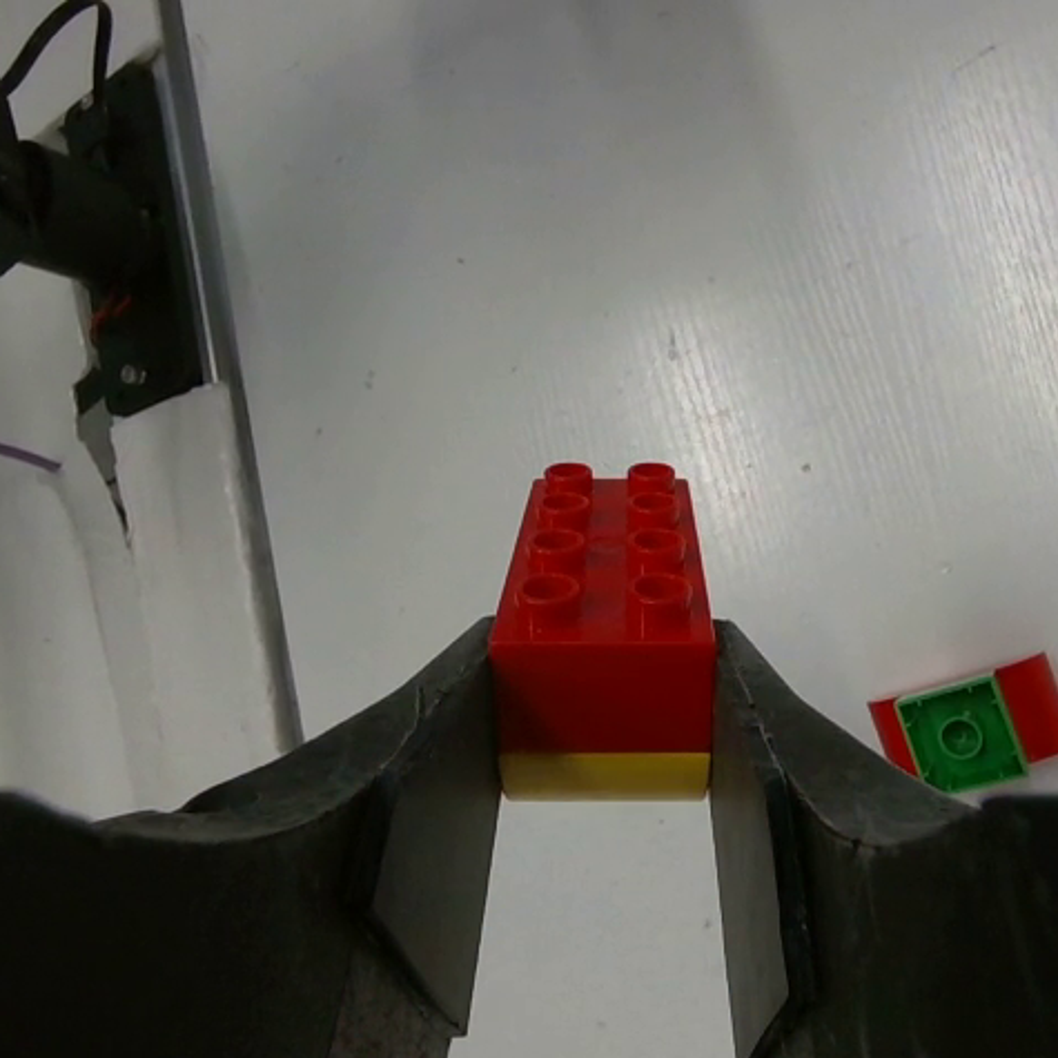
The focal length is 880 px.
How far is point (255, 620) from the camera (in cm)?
45.1
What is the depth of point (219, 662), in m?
0.460
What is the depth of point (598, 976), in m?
0.365
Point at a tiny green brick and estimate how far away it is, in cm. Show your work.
Location: (961, 733)
Endpoints: (948, 687), (975, 788)
Size in pixels = sqrt((975 - 948)**2 + (788 - 687)**2) = 105 px
Physical size ~ 3.2 cm
Depth = focal length * physical size / size in pixels = 880 * 3.2 / 105 = 26.8 cm
